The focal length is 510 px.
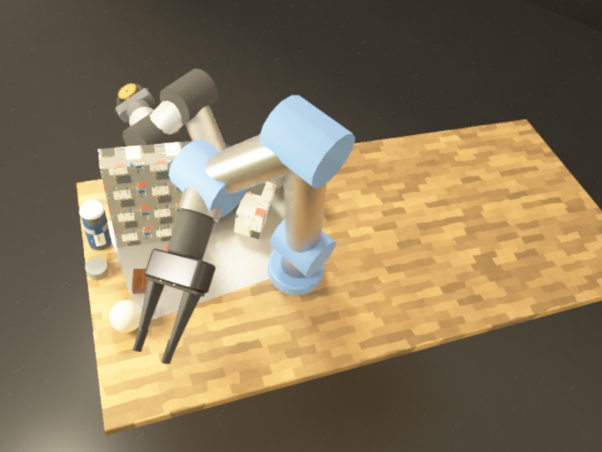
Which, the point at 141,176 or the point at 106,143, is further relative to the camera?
the point at 106,143

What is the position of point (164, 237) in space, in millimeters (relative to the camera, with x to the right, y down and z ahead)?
(-328, 28, 1216)

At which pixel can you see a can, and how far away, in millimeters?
(95, 225), 1098 millimeters

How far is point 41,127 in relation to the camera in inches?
93.94

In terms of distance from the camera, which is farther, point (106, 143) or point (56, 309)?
point (106, 143)

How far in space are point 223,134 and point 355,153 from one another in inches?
47.44

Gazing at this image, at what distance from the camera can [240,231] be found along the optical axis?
1272 millimetres

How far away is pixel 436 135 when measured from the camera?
1.620m

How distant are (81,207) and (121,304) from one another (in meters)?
0.230

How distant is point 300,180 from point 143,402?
553 mm

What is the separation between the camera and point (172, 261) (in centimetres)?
87.8

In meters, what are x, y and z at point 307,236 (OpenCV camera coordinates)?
(0.013, 0.021, 1.022)

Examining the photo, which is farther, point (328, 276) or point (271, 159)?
point (328, 276)

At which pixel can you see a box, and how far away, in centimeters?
(141, 192), 106.2 centimeters

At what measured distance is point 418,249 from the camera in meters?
1.346

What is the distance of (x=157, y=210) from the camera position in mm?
1124

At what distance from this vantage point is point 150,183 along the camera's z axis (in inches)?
41.23

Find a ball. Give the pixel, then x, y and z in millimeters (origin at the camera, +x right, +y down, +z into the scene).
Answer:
[125, 316], at (-359, 185, 1037)

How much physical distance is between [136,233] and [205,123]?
302 mm

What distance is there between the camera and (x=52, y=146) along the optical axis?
2331mm
